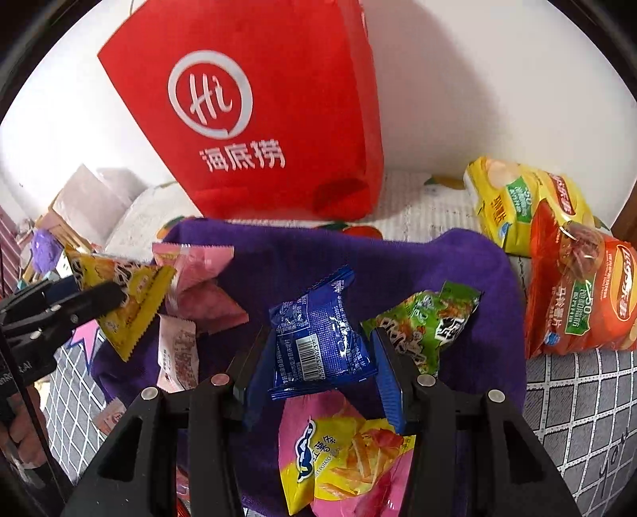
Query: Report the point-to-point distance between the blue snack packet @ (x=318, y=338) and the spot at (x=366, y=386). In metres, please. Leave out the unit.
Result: 0.073
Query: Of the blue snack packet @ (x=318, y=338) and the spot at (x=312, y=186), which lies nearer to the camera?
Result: blue snack packet @ (x=318, y=338)
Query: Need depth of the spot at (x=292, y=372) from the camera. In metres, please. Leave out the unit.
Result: 0.108
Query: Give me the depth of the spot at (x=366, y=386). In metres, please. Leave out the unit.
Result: 0.155
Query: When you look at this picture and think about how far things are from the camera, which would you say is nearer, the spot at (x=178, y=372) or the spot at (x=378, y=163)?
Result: spot at (x=178, y=372)
